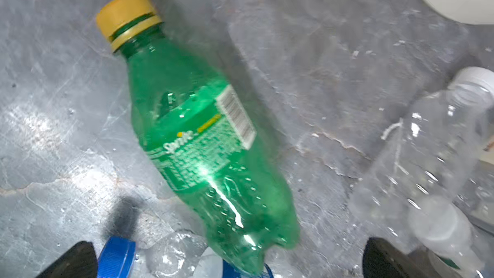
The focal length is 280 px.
### Sweeping your gaze down the frame from its upper edge, which would you notice first, the green bottle at x=194, y=129 or the white cap at x=479, y=76? Format: JSON
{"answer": "the white cap"}

### Dragging a cursor across the photo from the right edge to the left edge, which would it pass first, the green bottle at x=194, y=129 or the white cap at x=479, y=76? Format: JSON
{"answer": "the white cap"}

### The gripper is over the white cap at x=479, y=76 and must go to the green bottle at x=194, y=129. Which way across the image should it move, left or right? Format: JSON
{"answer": "left"}

